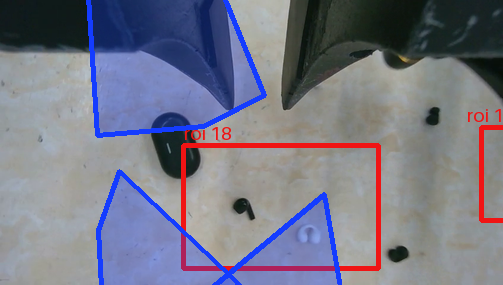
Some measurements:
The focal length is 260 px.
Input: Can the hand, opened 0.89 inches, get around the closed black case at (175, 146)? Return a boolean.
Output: False
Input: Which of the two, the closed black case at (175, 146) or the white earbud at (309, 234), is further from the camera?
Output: The white earbud.
